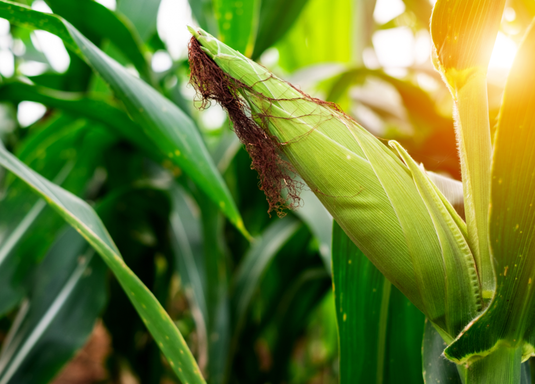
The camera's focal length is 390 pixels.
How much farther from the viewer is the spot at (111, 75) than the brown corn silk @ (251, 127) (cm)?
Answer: about 4.9 cm
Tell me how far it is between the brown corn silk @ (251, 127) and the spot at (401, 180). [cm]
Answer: about 8.9 cm
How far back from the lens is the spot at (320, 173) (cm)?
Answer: about 19.9 cm
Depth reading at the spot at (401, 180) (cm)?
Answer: about 20.0 cm
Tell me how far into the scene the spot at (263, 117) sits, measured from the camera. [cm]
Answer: about 20.7 cm
